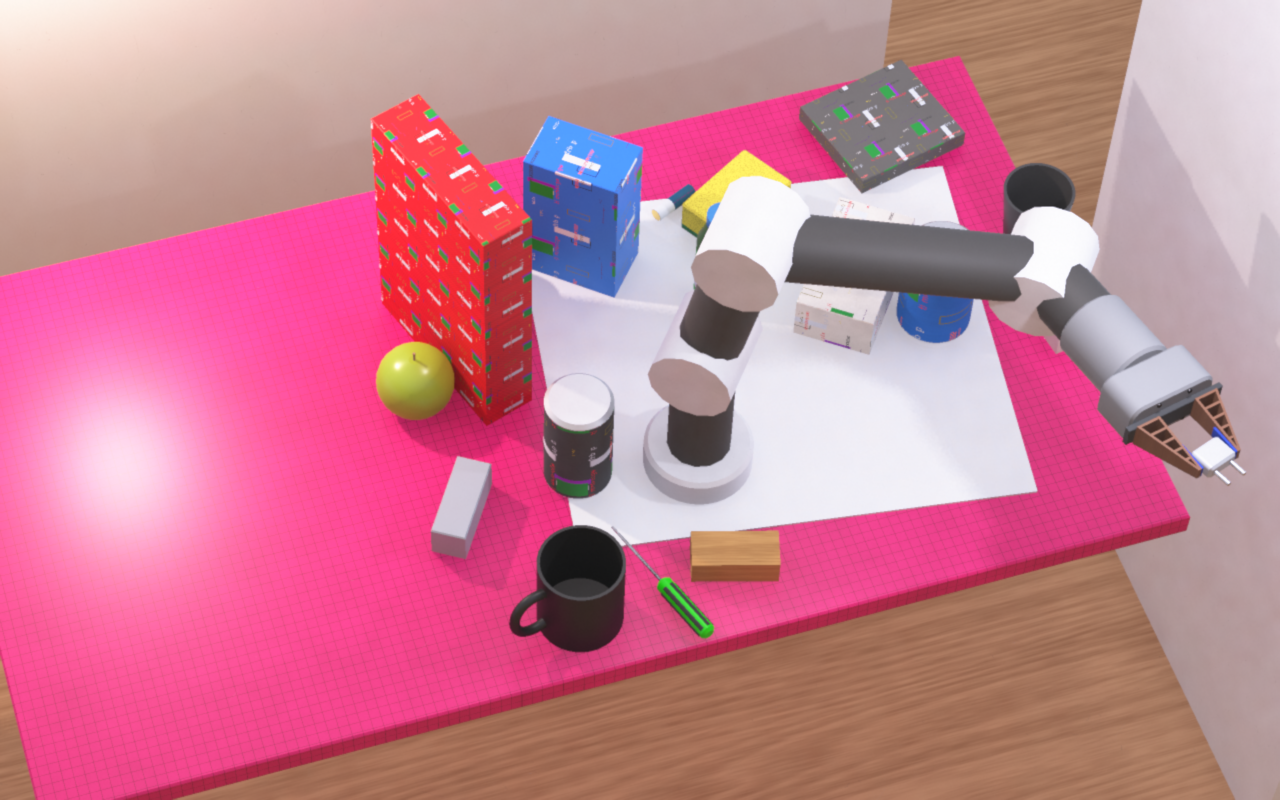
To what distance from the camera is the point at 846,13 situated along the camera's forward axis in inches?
145.72

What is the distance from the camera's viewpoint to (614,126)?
373.2 cm

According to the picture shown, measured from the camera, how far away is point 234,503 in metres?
3.136

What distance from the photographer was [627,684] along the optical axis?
391.7cm

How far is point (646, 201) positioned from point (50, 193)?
0.657m

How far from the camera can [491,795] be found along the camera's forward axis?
3825mm

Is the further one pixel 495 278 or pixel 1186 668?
pixel 1186 668

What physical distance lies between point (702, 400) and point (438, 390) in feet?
0.942

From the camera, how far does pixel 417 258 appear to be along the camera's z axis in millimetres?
3127

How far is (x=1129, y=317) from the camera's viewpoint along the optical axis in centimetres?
294.1

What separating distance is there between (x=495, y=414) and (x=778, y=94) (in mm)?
755

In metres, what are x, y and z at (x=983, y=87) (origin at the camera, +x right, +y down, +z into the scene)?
(0.468, -0.425, 4.479)

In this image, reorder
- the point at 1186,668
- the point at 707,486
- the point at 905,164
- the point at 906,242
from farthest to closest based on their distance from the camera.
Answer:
1. the point at 1186,668
2. the point at 905,164
3. the point at 707,486
4. the point at 906,242

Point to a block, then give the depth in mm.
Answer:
(461,507), 3097 mm

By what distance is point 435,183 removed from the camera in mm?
3006

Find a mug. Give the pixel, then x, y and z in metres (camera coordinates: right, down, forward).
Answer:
(576, 590), at (-0.060, 0.179, 3.085)

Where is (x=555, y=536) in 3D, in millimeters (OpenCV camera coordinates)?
(-78, 125, 3019)

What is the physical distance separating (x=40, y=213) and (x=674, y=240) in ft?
2.336

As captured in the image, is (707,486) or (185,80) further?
(185,80)
